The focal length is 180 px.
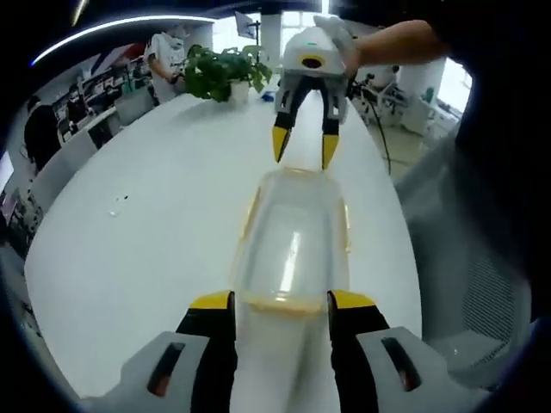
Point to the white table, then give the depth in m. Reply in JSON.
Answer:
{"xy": [155, 232], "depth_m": 0.253}

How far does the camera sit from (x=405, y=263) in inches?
9.11

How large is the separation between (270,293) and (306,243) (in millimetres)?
89

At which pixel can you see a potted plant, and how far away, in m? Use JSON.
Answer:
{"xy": [225, 73], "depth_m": 0.513}

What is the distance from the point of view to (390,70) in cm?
204.0

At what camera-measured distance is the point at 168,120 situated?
62.7 cm

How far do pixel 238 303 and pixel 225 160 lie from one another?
0.998 feet

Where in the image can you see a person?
(168, 52)

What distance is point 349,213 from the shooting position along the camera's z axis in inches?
11.72

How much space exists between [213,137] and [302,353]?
1.748 feet

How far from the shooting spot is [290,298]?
0.202m

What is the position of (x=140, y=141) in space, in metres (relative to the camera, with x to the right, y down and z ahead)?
(-0.527, -0.244, 0.501)

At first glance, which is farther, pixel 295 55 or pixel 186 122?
pixel 186 122

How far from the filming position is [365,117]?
2.669 meters

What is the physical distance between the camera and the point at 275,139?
238 mm

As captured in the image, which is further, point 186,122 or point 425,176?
point 186,122

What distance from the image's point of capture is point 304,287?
0.697 feet

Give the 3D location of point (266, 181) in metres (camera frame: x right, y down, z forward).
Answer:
(-0.028, -0.047, 0.343)

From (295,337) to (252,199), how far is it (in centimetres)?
22.5

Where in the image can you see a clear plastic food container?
(293,245)

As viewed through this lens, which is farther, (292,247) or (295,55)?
(292,247)

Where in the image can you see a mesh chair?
(469, 267)
